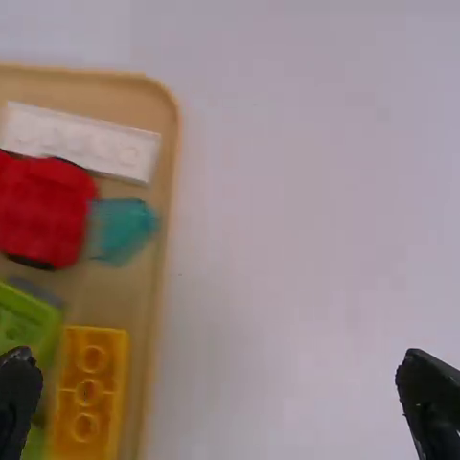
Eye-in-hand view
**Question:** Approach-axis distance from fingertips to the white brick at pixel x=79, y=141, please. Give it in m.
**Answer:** That'd be 0.155 m.

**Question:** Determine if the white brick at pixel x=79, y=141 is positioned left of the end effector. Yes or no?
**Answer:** yes

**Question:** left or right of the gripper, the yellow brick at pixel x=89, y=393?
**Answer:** My answer: left.

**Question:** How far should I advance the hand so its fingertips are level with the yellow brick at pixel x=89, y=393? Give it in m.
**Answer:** Roughly 0.062 m.

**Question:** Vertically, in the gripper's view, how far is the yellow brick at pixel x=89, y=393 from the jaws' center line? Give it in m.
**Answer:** Estimate: 0.081 m down.

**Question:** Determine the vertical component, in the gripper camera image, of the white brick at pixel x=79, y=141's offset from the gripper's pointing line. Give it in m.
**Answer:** That's 0.024 m up, gripper frame.

